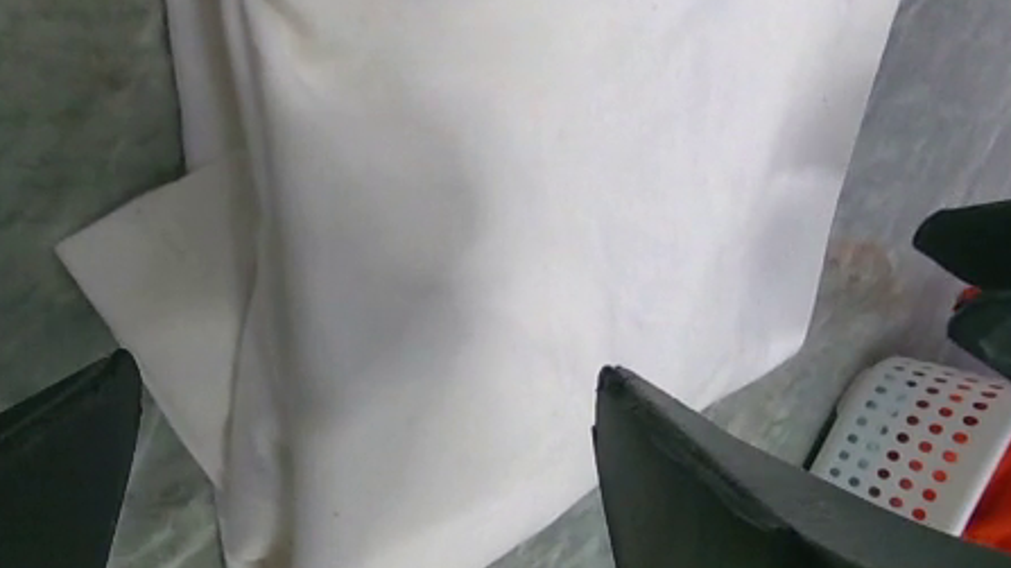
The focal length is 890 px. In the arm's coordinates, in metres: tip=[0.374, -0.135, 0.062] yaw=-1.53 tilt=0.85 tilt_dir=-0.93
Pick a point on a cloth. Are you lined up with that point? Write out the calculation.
Cloth: at (530, 1)
Where the gripper would land if lowered vertically: (304, 346)
Gap right in the image: about 0.058 m
Gap up in the image: about 0.055 m
Image right, in the arm's axes = (cos(yaw), sin(yaw)) = (cos(-1.53), sin(-1.53)) = (0.041, -0.999)
Image up, in the arm's axes = (-sin(yaw), cos(yaw)) = (0.999, 0.041)
Move = gap right * image right + gap up * image up = 0.058 * (0.041, -0.999) + 0.055 * (0.999, 0.041) = (0.057, -0.056) m
New position = tip + move = (0.374, -0.135) + (0.057, -0.056) = (0.431, -0.191) m
Length of the move = sqrt(0.057^2 + (-0.056)^2) = 0.080 m
Lined up (within 0.02 m)? 0.080 >= 0.02, so no
